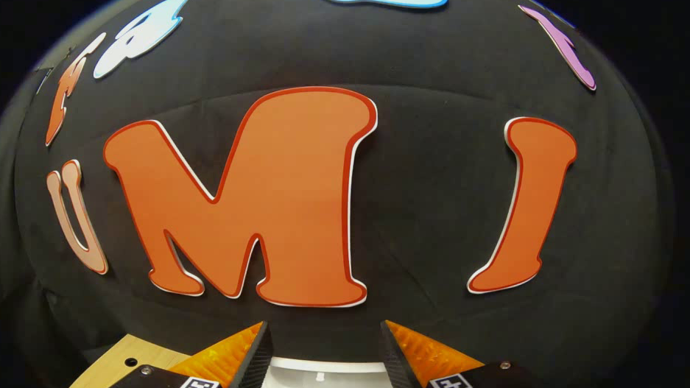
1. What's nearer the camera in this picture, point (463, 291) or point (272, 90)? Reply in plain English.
Point (272, 90) is nearer.
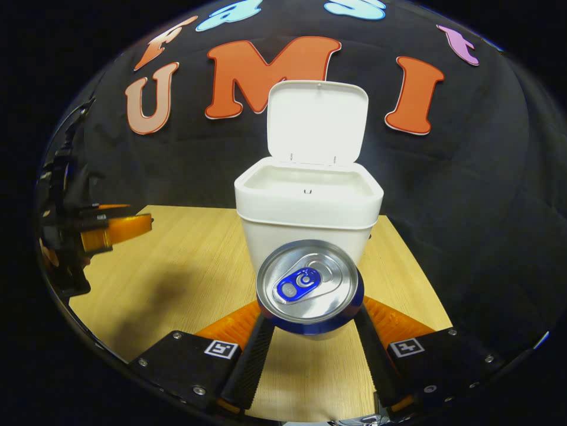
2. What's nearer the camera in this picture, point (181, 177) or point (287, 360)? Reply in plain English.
Point (287, 360) is nearer.
